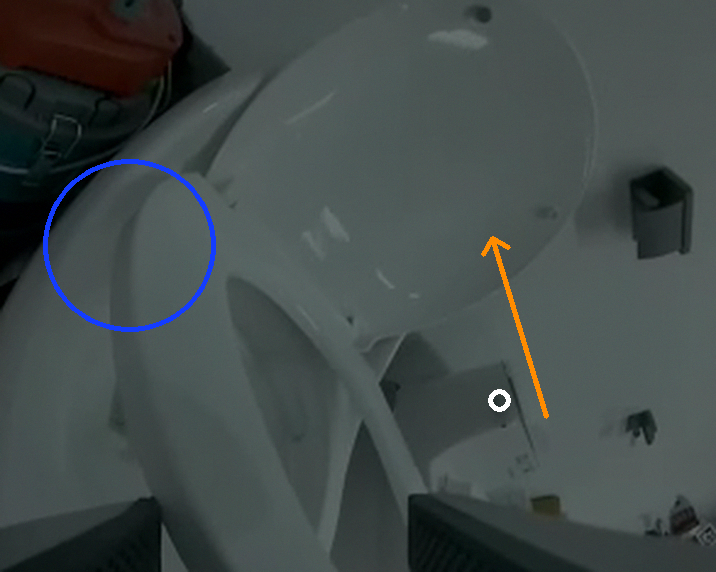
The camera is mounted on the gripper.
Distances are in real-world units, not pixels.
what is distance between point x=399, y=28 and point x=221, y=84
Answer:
They're about 174 mm apart.
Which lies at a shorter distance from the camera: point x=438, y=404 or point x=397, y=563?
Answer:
I'd say point x=397, y=563.
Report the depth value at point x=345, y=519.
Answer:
Looks like 856 mm.
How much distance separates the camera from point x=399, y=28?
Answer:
Roughly 313 mm from the viewpoint.
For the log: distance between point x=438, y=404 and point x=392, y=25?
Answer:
Roughly 825 mm in a straight line.
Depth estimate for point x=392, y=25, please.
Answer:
The depth is 310 mm.
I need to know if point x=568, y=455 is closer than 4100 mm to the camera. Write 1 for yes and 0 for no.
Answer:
1
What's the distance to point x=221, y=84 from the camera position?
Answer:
The depth is 320 mm.
